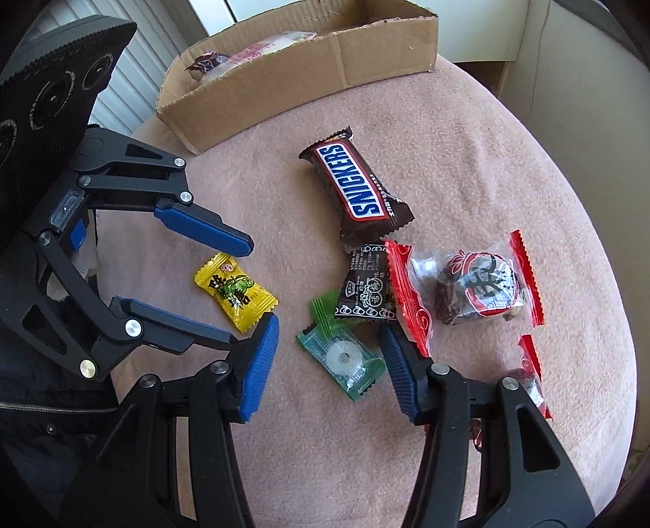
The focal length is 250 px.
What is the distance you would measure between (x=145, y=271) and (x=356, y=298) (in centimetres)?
16.9

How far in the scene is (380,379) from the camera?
115 millimetres

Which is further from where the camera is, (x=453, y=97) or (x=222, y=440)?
(x=453, y=97)

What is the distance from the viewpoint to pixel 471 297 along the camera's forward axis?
0.092 m

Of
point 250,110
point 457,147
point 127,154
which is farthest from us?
point 250,110

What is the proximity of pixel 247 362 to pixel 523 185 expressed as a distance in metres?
0.193

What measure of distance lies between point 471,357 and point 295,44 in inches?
8.85

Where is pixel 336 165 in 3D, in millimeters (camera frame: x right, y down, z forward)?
(6, -52, 137)

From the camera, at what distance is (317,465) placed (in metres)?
0.103

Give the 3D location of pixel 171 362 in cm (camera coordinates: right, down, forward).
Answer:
(-10.7, 7.3, 13.8)

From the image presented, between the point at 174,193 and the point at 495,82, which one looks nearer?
the point at 174,193

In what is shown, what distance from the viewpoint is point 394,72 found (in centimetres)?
17.5

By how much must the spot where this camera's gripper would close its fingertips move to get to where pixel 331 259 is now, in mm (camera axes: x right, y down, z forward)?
(2, -35, 12)

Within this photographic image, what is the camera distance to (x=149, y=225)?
179 mm

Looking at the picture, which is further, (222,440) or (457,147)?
(457,147)

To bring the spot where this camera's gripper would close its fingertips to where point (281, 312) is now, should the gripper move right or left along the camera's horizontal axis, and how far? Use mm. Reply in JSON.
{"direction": "left", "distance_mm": 26}

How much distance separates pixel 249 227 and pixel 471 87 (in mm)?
229

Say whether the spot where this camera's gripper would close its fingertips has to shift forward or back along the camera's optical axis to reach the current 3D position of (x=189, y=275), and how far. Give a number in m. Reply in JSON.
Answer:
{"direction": "forward", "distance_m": 0.024}

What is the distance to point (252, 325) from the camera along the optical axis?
0.134m

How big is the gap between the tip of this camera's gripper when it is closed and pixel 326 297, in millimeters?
15

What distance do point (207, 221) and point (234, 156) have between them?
0.294 ft

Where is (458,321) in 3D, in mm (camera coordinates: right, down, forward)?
(57, 27, 94)

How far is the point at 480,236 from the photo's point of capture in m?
0.126

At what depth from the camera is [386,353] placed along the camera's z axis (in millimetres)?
103

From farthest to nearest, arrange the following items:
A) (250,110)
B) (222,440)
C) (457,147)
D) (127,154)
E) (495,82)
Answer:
(495,82) > (250,110) > (457,147) > (127,154) > (222,440)

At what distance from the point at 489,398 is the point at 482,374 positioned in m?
0.053

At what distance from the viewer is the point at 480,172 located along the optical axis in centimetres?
13.6
